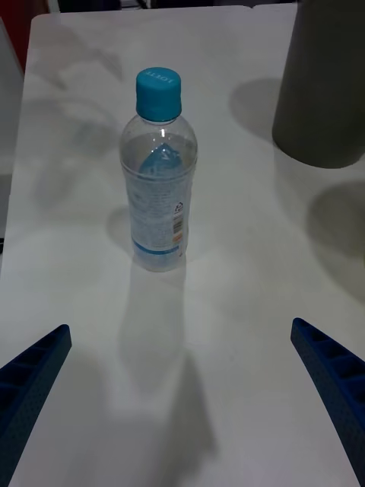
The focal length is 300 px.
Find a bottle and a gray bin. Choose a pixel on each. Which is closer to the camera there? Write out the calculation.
Bottle: pixel (158, 175), depth ~ 23.1 cm
Gray bin: pixel (323, 83), depth ~ 37.5 cm
Depths: 23.1 < 37.5
Closer to the camera: bottle
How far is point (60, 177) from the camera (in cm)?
43.5
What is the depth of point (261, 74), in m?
0.630
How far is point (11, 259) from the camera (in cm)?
35.2
